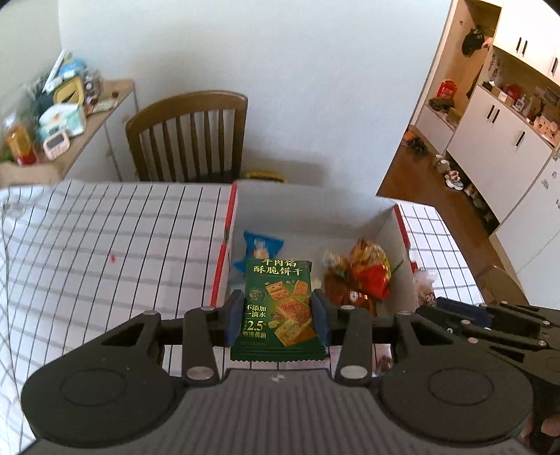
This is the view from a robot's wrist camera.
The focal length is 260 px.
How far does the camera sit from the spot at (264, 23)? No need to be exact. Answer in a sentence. Along the camera's viewing axis, the spot at (264, 23) is 74 centimeters out.
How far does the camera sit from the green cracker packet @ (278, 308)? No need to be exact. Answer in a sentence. Along the camera's viewing axis, the green cracker packet @ (278, 308) is 14 centimeters out.
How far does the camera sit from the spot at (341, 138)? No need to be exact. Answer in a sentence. Along the camera's viewing axis, the spot at (341, 138) is 120 centimeters out.
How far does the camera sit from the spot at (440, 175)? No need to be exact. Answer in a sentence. Along the camera's viewing axis, the spot at (440, 175) is 218 centimeters out.
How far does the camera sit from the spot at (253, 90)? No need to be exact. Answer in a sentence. Along the camera's viewing axis, the spot at (253, 90) is 97 centimeters out.
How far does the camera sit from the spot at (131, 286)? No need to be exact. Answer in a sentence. Along the camera's viewing axis, the spot at (131, 286) is 38 centimeters out.
